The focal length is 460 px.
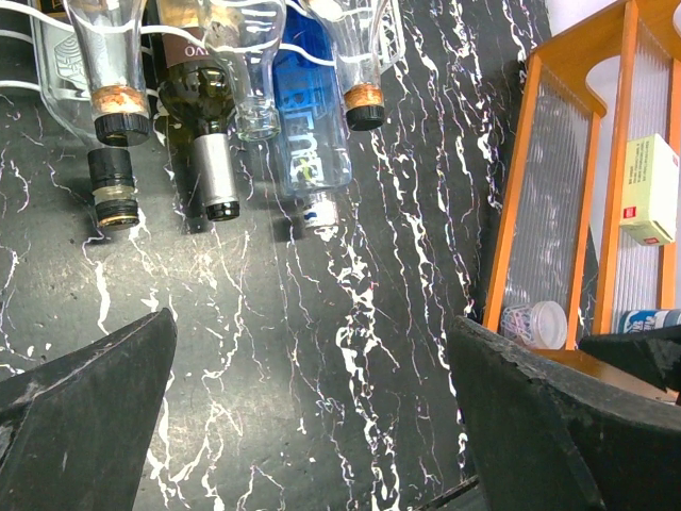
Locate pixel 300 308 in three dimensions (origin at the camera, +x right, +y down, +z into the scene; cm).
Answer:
(-4.1, 5.3, 46.1)

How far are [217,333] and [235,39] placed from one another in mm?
242

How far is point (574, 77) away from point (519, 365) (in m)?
0.79

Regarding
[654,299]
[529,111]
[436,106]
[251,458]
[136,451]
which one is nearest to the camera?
[136,451]

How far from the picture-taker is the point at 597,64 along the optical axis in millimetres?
718

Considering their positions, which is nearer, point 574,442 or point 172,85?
point 574,442

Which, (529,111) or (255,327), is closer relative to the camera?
(255,327)

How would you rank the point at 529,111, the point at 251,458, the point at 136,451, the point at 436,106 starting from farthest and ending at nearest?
1. the point at 529,111
2. the point at 436,106
3. the point at 251,458
4. the point at 136,451

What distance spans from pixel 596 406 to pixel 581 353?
46.4 centimetres

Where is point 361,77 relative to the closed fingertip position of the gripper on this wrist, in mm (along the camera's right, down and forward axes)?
(26, -149, 189)

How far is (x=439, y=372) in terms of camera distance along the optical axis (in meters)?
0.56

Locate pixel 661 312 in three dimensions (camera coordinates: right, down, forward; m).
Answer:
(0.328, 0.058, 0.486)

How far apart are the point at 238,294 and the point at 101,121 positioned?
216 millimetres

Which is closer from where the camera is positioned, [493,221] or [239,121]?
[239,121]

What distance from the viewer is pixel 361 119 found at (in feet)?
1.09

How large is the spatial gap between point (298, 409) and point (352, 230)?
0.646 feet

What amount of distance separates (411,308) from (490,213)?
0.663ft

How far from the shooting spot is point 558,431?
0.263 ft

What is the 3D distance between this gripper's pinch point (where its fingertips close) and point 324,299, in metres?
0.33

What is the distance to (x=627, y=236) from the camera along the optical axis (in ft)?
1.71

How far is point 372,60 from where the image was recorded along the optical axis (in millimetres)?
346

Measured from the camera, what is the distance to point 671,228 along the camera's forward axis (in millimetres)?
521

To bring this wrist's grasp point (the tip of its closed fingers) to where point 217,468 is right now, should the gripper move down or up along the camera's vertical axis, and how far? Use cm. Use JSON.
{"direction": "down", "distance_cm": 16.7}

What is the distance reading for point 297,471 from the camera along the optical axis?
0.43m

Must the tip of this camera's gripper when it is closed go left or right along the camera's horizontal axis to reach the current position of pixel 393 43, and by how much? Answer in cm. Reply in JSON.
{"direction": "right", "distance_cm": 5.5}

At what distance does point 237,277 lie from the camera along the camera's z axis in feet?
1.40

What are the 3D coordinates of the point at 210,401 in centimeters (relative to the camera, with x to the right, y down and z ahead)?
(-11.5, 12.9, 39.7)
